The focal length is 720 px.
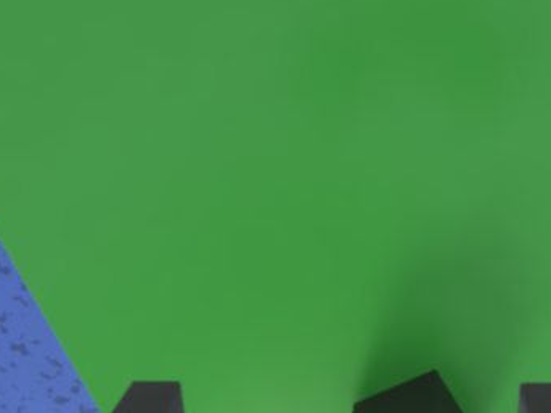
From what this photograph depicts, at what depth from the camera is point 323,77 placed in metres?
0.228

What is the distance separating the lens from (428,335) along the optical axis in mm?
257

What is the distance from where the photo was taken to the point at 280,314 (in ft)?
0.872

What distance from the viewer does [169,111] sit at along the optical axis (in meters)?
0.243

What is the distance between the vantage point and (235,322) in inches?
10.66

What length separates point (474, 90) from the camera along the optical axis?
0.721 ft

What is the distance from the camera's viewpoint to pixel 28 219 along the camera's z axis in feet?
0.885

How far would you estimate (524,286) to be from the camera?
0.795 feet
